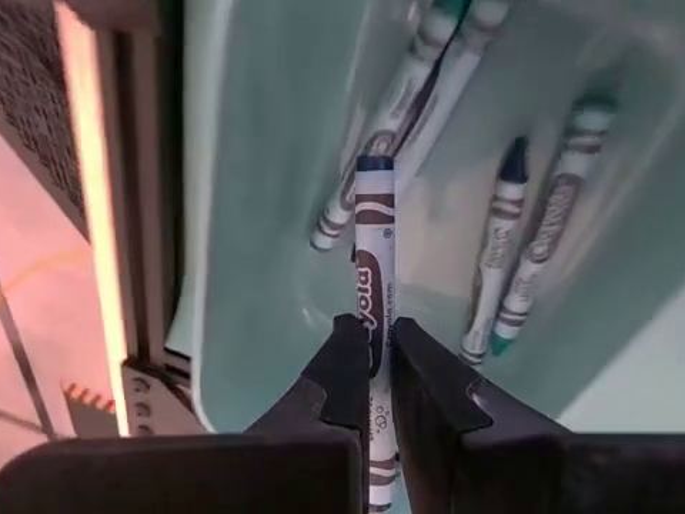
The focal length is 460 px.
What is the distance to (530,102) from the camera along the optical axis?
4.86 inches

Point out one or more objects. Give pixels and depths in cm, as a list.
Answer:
- blue-grey crayon (374, 271): 9.7 cm

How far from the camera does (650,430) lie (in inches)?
6.62

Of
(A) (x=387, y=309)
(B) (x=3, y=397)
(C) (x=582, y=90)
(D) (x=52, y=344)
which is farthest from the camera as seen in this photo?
(B) (x=3, y=397)

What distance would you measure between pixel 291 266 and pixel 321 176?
35 mm

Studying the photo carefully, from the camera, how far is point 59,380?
6.906ft

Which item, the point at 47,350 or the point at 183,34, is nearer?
the point at 183,34

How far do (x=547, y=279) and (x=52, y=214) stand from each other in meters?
1.659

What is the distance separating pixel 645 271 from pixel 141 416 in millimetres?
218

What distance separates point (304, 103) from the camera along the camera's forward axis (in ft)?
0.424

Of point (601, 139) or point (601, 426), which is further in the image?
point (601, 426)

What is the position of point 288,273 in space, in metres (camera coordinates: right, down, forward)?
(-0.019, 0.006, 0.166)

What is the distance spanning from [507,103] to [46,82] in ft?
1.599

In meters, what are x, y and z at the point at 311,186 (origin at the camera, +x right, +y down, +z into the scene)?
(-0.010, -0.023, 0.150)

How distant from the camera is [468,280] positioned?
0.513 feet

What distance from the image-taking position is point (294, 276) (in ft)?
0.550

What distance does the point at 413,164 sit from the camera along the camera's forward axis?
0.139 meters

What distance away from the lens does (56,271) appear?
5.402ft
